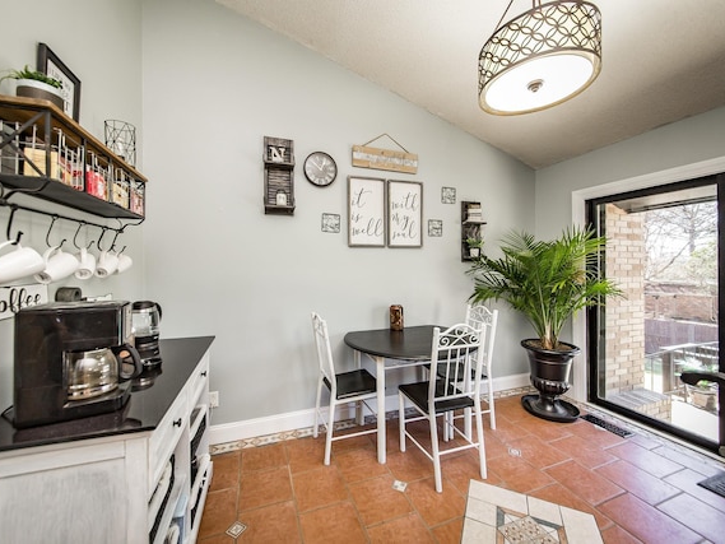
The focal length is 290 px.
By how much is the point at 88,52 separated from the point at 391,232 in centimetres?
221

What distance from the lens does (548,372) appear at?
2.58 meters

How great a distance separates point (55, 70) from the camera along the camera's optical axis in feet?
3.87

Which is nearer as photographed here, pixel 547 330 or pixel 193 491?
pixel 193 491

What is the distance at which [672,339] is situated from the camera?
2.53 metres

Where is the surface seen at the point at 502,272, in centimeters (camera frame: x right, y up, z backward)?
(129, 0, -278)

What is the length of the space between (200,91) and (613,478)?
150 inches

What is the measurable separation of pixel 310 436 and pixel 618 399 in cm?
281

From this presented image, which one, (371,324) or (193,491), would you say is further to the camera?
(371,324)

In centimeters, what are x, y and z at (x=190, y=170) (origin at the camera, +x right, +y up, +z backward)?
(-126, 74, -204)

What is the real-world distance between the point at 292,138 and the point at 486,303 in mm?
2459

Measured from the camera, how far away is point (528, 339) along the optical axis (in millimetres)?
3068

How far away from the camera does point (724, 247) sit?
7.10ft

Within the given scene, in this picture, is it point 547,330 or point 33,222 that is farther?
point 547,330

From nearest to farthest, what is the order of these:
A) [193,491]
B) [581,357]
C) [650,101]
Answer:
[193,491], [650,101], [581,357]

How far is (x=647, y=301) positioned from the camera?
105 inches

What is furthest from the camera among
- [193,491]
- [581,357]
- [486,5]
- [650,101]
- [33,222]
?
[581,357]

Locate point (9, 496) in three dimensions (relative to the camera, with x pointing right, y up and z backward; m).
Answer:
(-0.97, -0.62, -0.74)

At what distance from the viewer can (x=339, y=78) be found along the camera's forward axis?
8.10ft

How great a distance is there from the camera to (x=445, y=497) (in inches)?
66.6

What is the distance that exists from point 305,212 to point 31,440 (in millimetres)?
1896

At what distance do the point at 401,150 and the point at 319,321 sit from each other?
176 cm

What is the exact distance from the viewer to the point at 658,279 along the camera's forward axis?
8.52 ft
